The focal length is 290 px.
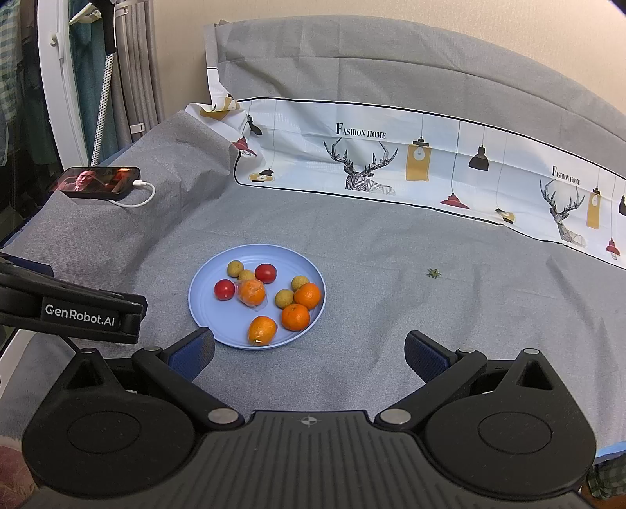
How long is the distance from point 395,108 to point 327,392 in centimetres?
64.1

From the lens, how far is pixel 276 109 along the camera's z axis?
673 mm

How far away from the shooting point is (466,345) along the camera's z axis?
1.213ft

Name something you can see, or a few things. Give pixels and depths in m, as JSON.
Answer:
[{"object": "light blue plate", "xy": [211, 313], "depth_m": 0.398}, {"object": "printed deer cloth", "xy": [391, 165], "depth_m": 0.701}, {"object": "phone", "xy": [96, 182], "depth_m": 0.352}, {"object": "small green stem scrap", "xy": [434, 273], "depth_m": 0.478}]

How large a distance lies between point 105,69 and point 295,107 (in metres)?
0.572

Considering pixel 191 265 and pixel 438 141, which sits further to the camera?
pixel 438 141

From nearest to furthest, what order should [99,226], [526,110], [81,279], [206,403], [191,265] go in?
[206,403] → [81,279] → [99,226] → [191,265] → [526,110]

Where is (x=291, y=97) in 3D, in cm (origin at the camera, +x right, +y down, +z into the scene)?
(-4.6, -41.7, 65.4)

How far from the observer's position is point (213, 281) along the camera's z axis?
0.438 meters

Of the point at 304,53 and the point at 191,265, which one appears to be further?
the point at 304,53

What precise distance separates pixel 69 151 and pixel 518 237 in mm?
1501

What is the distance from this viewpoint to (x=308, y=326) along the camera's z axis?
38.3 centimetres

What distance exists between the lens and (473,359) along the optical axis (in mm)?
81

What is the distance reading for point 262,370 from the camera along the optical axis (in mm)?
344

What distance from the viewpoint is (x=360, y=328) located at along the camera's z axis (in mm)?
395

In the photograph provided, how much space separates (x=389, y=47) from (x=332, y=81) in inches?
6.80

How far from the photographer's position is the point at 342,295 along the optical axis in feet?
1.453

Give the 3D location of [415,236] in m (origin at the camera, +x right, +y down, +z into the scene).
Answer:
(0.209, -0.053, 0.555)
